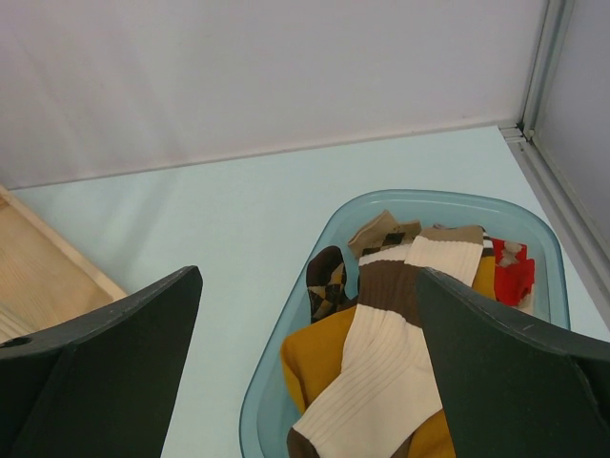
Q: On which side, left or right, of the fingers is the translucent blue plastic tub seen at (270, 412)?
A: Left
